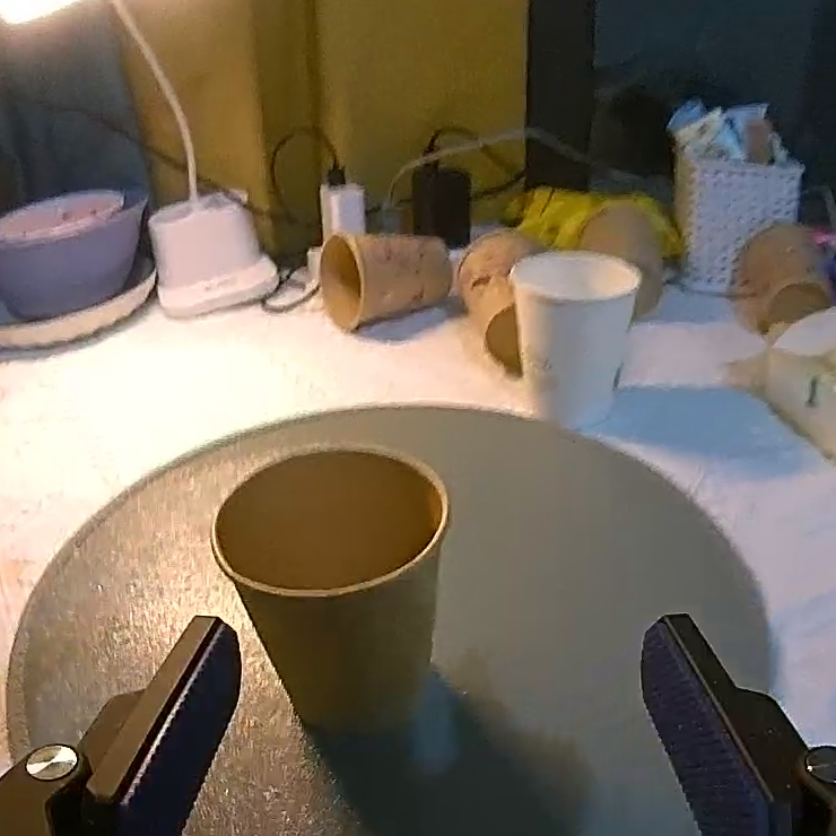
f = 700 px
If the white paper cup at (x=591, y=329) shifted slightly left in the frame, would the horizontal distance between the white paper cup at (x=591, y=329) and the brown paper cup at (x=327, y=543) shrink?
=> yes
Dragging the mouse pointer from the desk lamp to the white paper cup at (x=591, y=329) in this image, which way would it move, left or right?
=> right
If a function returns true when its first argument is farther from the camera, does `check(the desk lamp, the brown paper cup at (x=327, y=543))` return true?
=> yes
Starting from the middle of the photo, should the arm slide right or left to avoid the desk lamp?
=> right
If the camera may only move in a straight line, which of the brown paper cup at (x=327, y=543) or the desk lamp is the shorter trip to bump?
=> the brown paper cup
